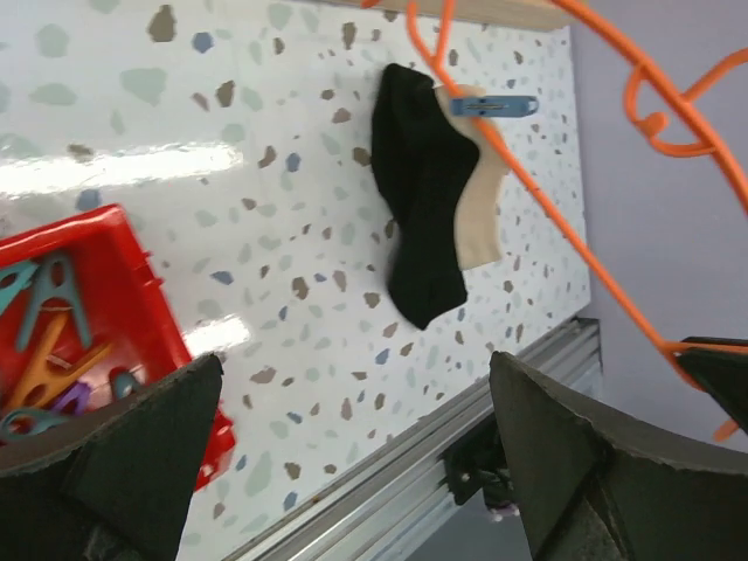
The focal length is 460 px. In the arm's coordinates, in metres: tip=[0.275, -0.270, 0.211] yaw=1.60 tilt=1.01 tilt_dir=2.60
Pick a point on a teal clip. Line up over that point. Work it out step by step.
Teal clip: pixel (44, 289)
Spot straight below the gripper: (166, 310)
Gap right in the picture: about -0.068 m
Gap up in the picture: about 0.017 m
Picture right, in the arm's axes = (cos(yaw), sin(yaw)) = (cos(1.60), sin(1.60)) = (-0.029, 1.000)
Picture up, in the arm's axes = (-sin(yaw), cos(yaw)) = (-1.000, -0.029)
Move = gap right * picture right + gap up * picture up = -0.068 * (-0.029, 1.000) + 0.017 * (-1.000, -0.029) = (-0.015, -0.068) m
New position = tip + move = (0.275, -0.270) + (-0.015, -0.068) = (0.260, -0.338) m
Length of the move = sqrt((-0.015)^2 + (-0.068)^2) = 0.070 m
Already lined up (within 0.02 m)? 0.070 >= 0.02, so no
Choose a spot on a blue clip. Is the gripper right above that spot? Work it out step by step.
Blue clip: pixel (492, 105)
Spot straight below the gripper: (166, 310)
Gap right in the picture: about 0.158 m
Gap up in the picture: about 0.132 m
Picture right, in the arm's axes = (cos(yaw), sin(yaw)) = (cos(1.60), sin(1.60)) = (-0.029, 1.000)
Picture up, in the arm's axes = (-sin(yaw), cos(yaw)) = (-1.000, -0.029)
Move = gap right * picture right + gap up * picture up = 0.158 * (-0.029, 1.000) + 0.132 * (-1.000, -0.029) = (-0.137, 0.154) m
New position = tip + move = (0.275, -0.270) + (-0.137, 0.154) = (0.138, -0.116) m
Length of the move = sqrt((-0.137)^2 + 0.154^2) = 0.206 m
Lined up (within 0.02 m)? 0.206 >= 0.02, so no
